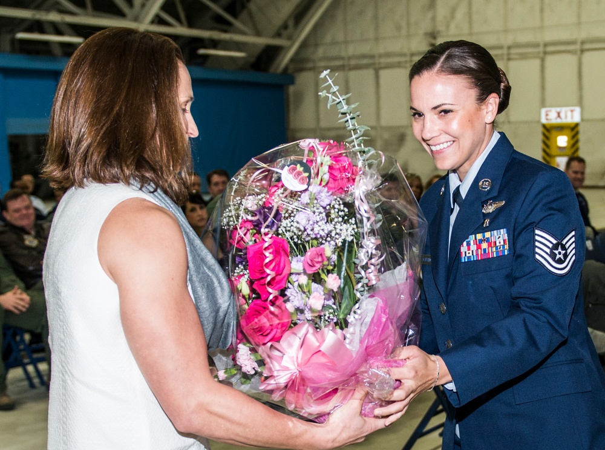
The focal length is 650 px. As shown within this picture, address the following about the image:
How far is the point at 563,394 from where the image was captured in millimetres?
1367

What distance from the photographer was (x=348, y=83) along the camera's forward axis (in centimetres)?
1386

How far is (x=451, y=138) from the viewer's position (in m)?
1.47

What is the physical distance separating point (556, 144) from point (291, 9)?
19.5ft

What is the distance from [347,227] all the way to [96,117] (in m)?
0.48

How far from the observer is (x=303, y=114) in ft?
48.1

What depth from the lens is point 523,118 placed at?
38.3ft

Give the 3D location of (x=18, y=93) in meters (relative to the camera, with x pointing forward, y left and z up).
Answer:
(10.14, 4.45, 2.06)

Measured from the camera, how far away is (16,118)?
33.4ft

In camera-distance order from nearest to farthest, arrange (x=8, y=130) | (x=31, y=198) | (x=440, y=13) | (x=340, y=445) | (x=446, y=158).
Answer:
(x=340, y=445)
(x=446, y=158)
(x=31, y=198)
(x=8, y=130)
(x=440, y=13)

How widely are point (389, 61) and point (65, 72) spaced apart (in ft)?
41.6

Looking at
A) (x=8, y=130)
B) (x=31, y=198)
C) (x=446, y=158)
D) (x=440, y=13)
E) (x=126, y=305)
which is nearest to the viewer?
(x=126, y=305)

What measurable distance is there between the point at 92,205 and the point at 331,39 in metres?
13.6

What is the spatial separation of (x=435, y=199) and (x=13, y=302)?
11.8 ft

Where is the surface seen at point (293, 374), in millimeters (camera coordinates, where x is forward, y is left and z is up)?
(1188, 16, -273)

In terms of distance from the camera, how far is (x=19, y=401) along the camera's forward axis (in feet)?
14.3

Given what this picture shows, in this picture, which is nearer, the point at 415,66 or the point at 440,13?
the point at 415,66

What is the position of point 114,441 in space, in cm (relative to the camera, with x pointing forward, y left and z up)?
(104, 30, -35)

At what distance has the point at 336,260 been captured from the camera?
47.7 inches

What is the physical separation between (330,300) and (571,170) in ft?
20.6

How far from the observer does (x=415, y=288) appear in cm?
130

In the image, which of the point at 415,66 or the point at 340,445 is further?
the point at 415,66

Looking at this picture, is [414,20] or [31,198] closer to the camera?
[31,198]
